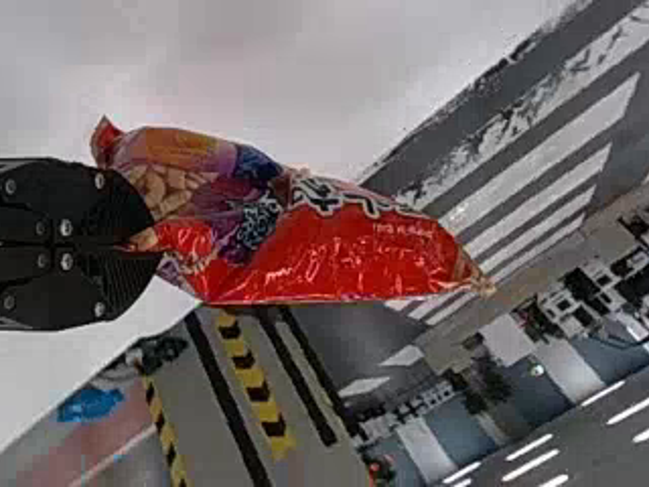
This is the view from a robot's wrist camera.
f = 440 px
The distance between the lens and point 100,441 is 3.16 m.
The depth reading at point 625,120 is 3.39 m.
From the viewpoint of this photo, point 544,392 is 13.48 m away.
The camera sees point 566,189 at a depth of 4.07 m.
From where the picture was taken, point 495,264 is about 5.08 m away.
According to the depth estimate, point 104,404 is 2.42 m from the camera.
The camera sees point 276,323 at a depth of 3.01 m.
